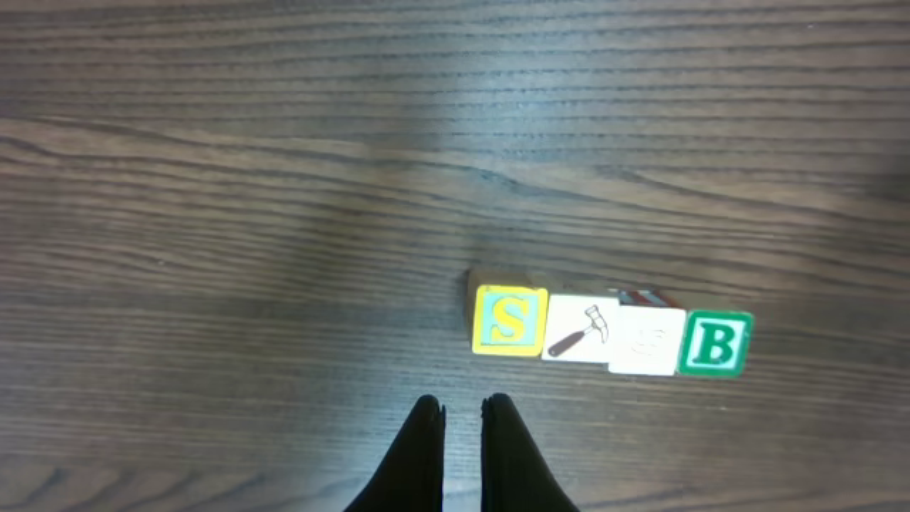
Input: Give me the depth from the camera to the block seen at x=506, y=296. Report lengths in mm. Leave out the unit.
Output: 185
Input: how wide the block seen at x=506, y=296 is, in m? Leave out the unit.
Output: 0.031
